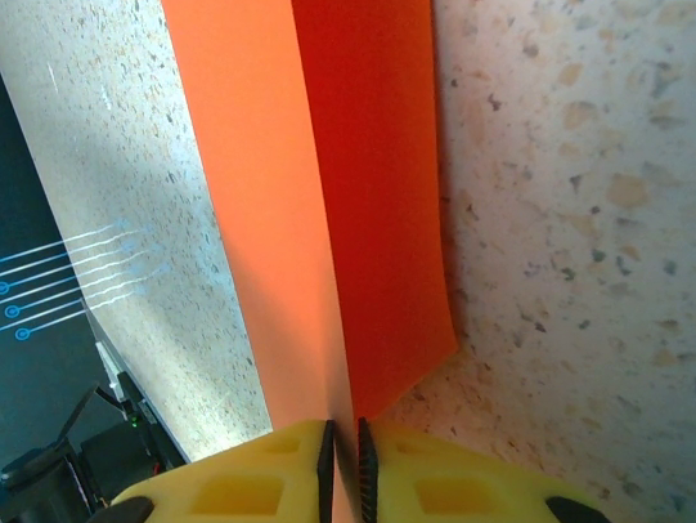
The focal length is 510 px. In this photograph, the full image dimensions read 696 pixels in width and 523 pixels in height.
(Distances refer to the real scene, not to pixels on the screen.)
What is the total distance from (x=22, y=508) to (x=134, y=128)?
364mm

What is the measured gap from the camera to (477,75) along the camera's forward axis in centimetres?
6.7

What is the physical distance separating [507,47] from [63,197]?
51.2 centimetres

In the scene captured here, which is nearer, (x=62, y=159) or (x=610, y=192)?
(x=610, y=192)

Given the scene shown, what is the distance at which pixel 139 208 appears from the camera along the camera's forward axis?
0.245m

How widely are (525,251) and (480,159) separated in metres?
0.014

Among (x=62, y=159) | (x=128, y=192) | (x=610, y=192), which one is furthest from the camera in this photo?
(x=62, y=159)

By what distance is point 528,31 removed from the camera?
0.194 ft

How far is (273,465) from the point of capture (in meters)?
0.070

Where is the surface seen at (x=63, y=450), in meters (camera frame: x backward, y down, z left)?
(-0.441, 0.168, 0.253)

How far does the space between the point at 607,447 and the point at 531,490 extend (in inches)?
0.62

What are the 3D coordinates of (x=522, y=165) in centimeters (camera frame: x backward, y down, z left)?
(-6.6, -1.3, -2.3)

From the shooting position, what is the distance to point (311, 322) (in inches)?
3.68

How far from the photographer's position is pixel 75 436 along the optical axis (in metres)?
0.703

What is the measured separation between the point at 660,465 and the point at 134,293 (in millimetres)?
331

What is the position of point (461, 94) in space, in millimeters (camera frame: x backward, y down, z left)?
(-70, -23, -16)

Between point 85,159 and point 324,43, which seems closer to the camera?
point 324,43

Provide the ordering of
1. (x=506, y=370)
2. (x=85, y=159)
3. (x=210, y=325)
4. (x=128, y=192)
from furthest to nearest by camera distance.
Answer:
1. (x=85, y=159)
2. (x=128, y=192)
3. (x=210, y=325)
4. (x=506, y=370)

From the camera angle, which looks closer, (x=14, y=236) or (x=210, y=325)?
(x=210, y=325)

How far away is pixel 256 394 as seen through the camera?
19.6 centimetres

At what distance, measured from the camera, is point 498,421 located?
8.8 centimetres

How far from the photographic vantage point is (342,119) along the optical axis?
71mm

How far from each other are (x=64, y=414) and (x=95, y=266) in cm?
42.9
